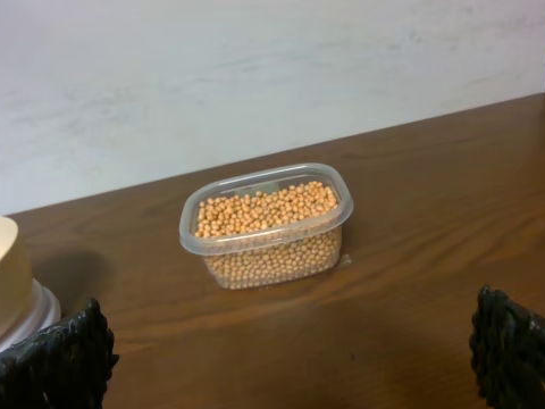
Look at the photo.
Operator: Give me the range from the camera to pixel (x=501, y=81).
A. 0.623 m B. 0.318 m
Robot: A
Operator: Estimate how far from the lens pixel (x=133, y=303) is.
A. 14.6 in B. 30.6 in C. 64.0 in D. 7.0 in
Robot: A
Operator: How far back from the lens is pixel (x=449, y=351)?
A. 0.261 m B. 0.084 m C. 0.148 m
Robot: A
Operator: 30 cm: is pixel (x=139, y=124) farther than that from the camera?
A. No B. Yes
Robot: B
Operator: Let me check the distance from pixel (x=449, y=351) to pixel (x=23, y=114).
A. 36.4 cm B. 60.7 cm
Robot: B
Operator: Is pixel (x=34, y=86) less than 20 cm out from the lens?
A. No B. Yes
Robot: A
